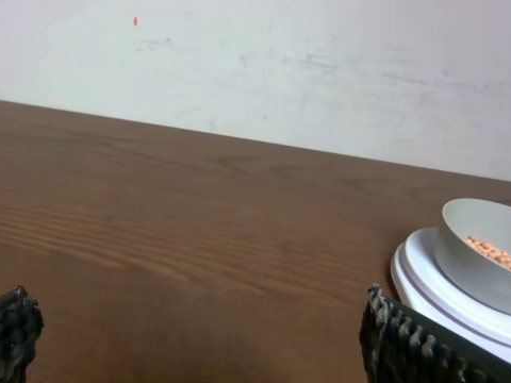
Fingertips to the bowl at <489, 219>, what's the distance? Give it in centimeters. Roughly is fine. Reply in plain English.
From the fingertips, the distance to the bowl at <489, 219> comes to 37 cm.
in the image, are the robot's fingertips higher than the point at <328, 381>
Yes.
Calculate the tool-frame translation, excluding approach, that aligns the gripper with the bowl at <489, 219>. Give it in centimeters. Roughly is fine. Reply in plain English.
The alignment correction needed for the bowl at <489, 219> in the gripper frame is 28 cm right and 10 cm down.
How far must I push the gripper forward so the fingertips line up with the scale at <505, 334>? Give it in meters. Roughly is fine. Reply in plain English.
Looking down the gripper's axis, the fingertips are behind the scale at <505, 334> by 0.12 m.
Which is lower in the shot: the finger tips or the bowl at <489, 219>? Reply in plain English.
The finger tips are lower in the shot.
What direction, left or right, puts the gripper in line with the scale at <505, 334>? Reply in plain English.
To line up with the scale at <505, 334>, the gripper must shift right.
